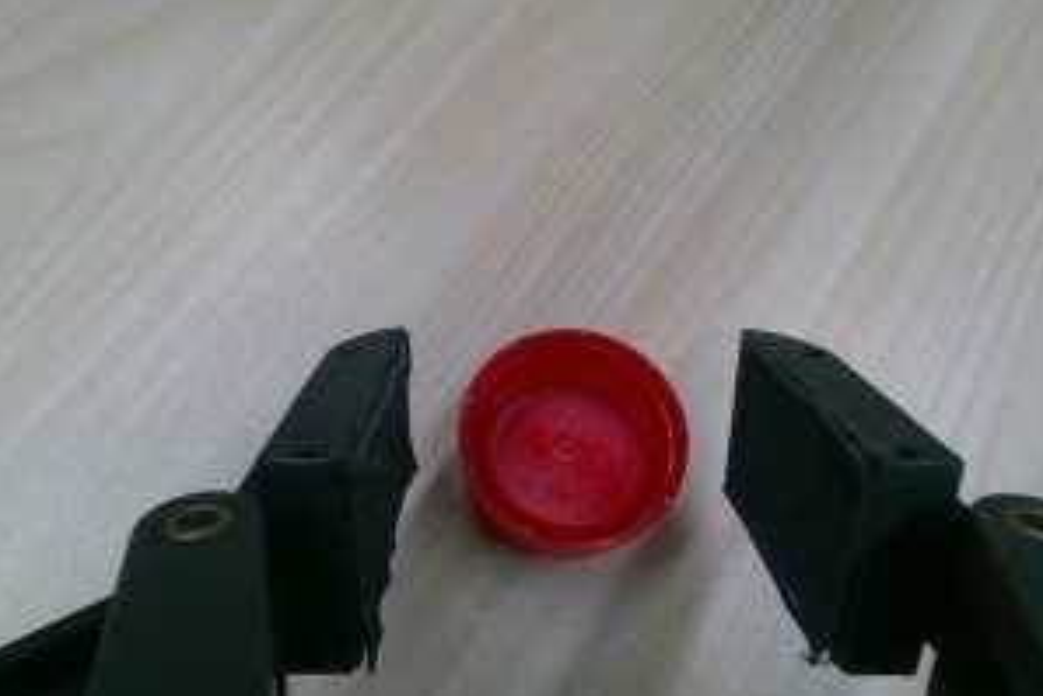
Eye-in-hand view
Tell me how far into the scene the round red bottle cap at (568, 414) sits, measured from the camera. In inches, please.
roughly 4.7 in
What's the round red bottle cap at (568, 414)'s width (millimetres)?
roughly 34 mm
